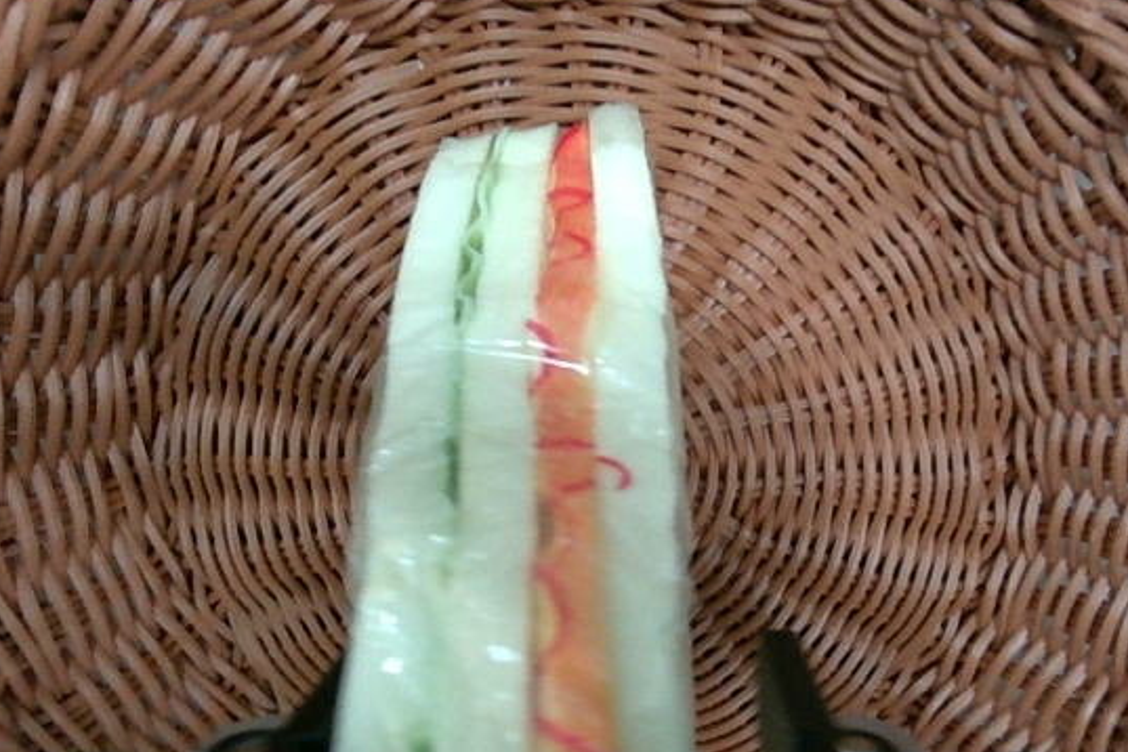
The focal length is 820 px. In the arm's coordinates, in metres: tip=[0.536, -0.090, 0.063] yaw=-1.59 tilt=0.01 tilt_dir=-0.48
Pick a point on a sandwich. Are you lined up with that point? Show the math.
Sandwich: at (524, 557)
Where the gripper would land: (583, 660)
Gap right in the picture ~ -0.007 m
Gap up in the picture ~ 0.032 m
Picture right, in the arm's axes = (cos(yaw), sin(yaw)) = (cos(-1.59), sin(-1.59)) = (-0.019, -1.000)
Picture up, in the arm's axes = (-sin(yaw), cos(yaw)) = (1.000, -0.019)
Move = gap right * picture right + gap up * picture up = -0.007 * (-0.019, -1.000) + 0.032 * (1.000, -0.019) = (0.032, 0.006) m
New position = tip + move = (0.536, -0.090) + (0.032, 0.006) = (0.568, -0.084) m
Distance to move = sqrt(0.032**2 + 0.006**2) = 0.033 m
Lined up (within 0.02 m)? 0.033 >= 0.02, so no
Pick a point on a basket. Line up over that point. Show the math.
Basket: at (975, 305)
Where the gripper would land: (583, 660)
Gap right in the picture ~ 0.096 m
Gap up in the picture ~ 0.068 m
Picture right, in the arm's axes = (cos(yaw), sin(yaw)) = (cos(-1.59), sin(-1.59)) = (-0.019, -1.000)
Picture up, in the arm's axes = (-sin(yaw), cos(yaw)) = (1.000, -0.019)
Move = gap right * picture right + gap up * picture up = 0.096 * (-0.019, -1.000) + 0.068 * (1.000, -0.019) = (0.066, -0.097) m
New position = tip + move = (0.536, -0.090) + (0.066, -0.097) = (0.602, -0.187) m
Distance to move = sqrt(0.066**2 + (-0.097)**2) = 0.117 m
Lined up already (within 0.02 m)? 0.117 >= 0.02, so no
